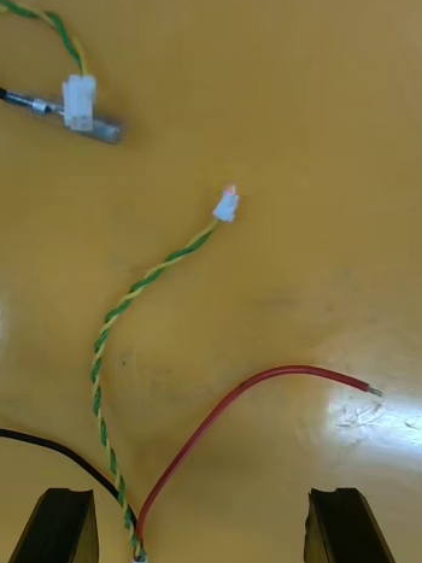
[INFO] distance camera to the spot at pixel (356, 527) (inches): 3.6
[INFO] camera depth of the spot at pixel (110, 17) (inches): 3.3
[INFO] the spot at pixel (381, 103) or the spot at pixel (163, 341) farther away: spot at pixel (163, 341)
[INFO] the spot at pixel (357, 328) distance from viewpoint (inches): 4.4
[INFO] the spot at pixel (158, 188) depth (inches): 3.8
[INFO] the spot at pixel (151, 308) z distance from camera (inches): 4.3
